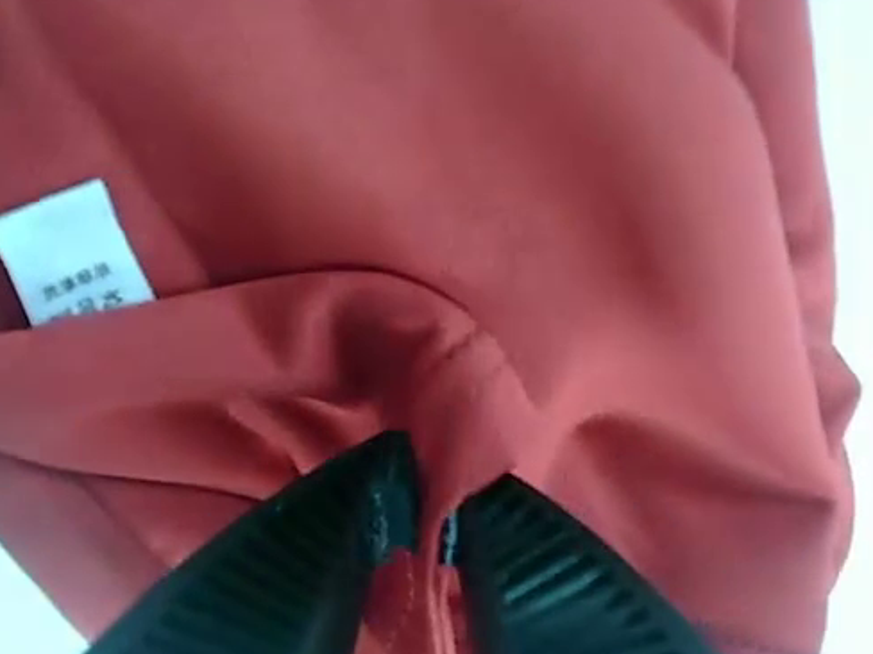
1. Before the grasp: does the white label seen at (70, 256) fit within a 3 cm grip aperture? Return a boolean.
true
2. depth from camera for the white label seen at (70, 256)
127 mm
